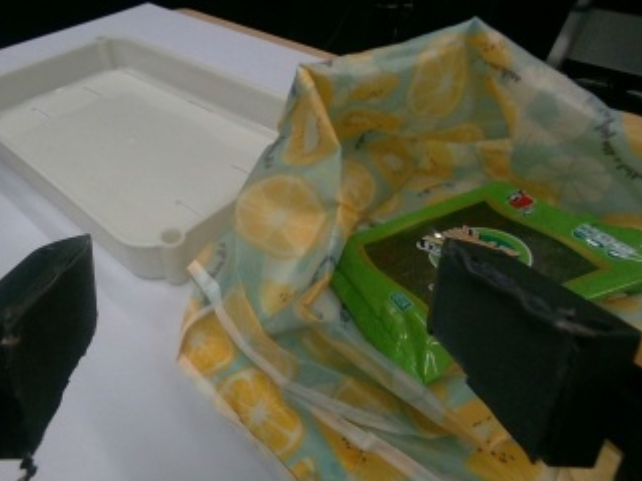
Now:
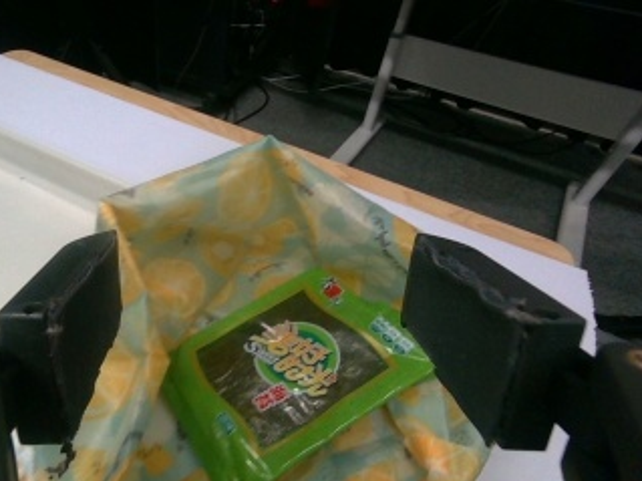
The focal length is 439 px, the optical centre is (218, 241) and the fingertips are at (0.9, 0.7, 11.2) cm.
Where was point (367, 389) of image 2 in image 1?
[569, 287]
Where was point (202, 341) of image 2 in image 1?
[370, 237]
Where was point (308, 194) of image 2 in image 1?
[515, 79]
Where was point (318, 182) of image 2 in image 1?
[528, 66]
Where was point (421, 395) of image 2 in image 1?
[640, 306]
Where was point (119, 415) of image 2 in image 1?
[307, 257]
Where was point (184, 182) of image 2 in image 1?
[381, 57]
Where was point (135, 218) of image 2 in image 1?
[330, 88]
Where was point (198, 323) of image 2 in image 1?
[361, 226]
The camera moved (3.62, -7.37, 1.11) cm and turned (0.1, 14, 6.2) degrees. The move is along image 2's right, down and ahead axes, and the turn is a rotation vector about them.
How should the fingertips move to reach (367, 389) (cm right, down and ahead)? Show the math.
In image 1: (569, 287)
Lens distortion: small
Without the rotation = (569, 287) rotated by (-0.1, -14, -6.2) degrees = (422, 254)
Disparity in y = 254 - 389 = -135 px
Pixels from centre = 254 - 241 = 13 px
Depth = (focal length * move down - pixels from centre * move ahead) / disparity = (439 * (-7.37) - 13 * 1.11) / (-135) = (-3235.43 - 14.43) / (-135) = -3249.86 / (-135) = 24.1 cm
Right of the camera = (x - centre x) * depth / focal length = (367 - 218) * 24.1 / 439 = 8.2 cm
Down from the camera = (y - centre y) * depth / focal length = (389 - 241) * 24.1 / 439 = 8.1 cm
From the fingertips = (right, down, depth) - fingertips = (8.2, 8.1, 24.1) - (0.9, 0.7, 11.2) = (7.3, 7.4, 12.9) cm
Is that point where the fingertips would close? no
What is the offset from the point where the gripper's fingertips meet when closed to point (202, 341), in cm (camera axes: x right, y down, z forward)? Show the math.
In image 1: (370, 237)
Lens distortion: small
Without the rotation = (370, 237) rotated by (-0.1, -14, -6.2) degrees = (256, 228)
Disparity in y = 228 - 341 = -113 px
Pixels from centre = 228 - 241 = -13 px
Depth = (focal length * move down - pixels from centre * move ahead) / disparity = (439 * (-7.37) - (-13) * 1.11) / (-113) = (-3235.43 - (-14.43)) / (-113) = -3221 / (-113) = 28.5 cm
Right of the camera = (x - centre x) * depth / focal length = (202 - 218) * 28.5 / 439 = -1.0 cm
Down from the camera = (y - centre y) * depth / focal length = (341 - 241) * 28.5 / 439 = 6.5 cm
From the fingertips = (right, down, depth) - fingertips = (-1.0, 6.5, 28.5) - (0.9, 0.7, 11.2) = (-1.9, 5.8, 17.3) cm
Is that point where the fingertips would close? no
